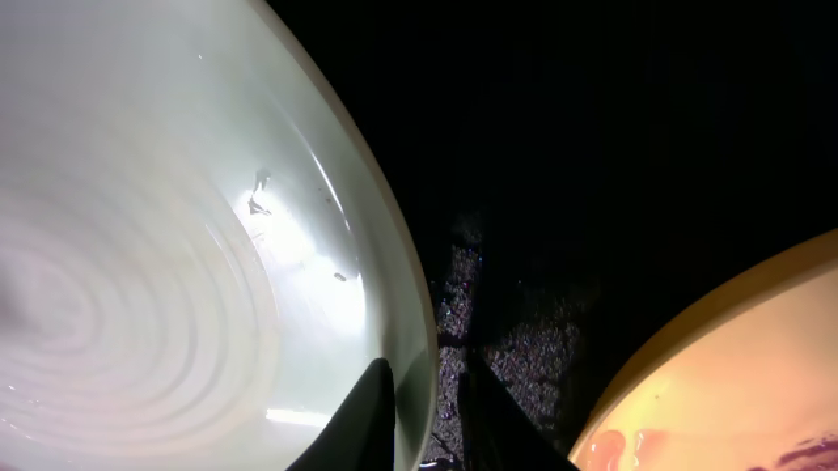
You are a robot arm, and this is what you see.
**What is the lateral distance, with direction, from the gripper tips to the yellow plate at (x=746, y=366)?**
My estimate is 7.2cm to the right.

